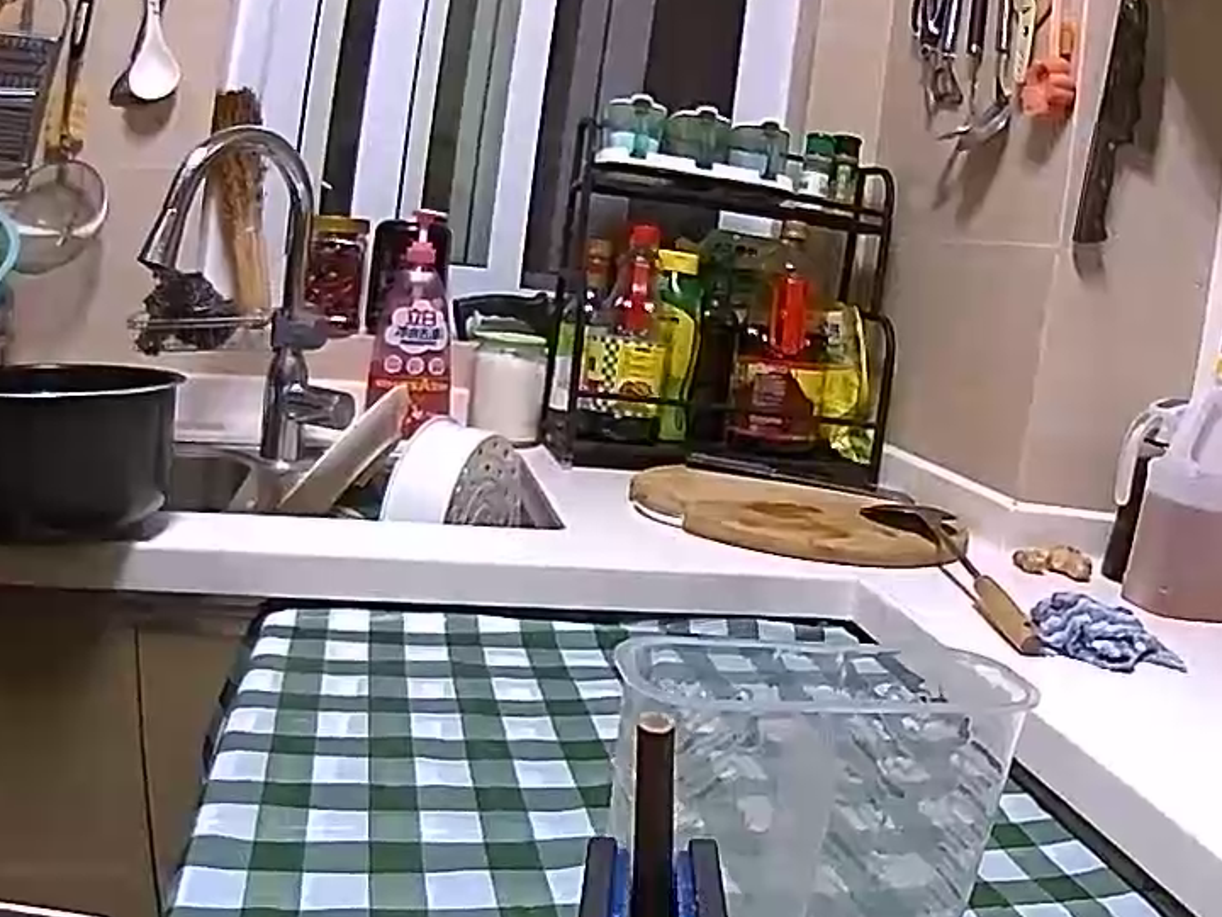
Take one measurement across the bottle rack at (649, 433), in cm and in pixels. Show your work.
Actual size ≈ 41.3 cm
Opposite edges: (554, 290), (886, 316)
Apparent size = √((886 - 554)² + (316 - 290)²) = 333 px
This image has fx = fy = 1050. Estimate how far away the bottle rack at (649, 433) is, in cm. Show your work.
Distance = focal length × actual size / apparent size = 1050 × 41.3 / 333 = 130.2 cm
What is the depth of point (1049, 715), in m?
0.623
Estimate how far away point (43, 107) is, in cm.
105.1
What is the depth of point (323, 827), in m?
0.495
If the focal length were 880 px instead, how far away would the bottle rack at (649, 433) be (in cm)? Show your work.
Distance = focal length × actual size / apparent size = 880 × 41.3 / 333 = 109.1 cm
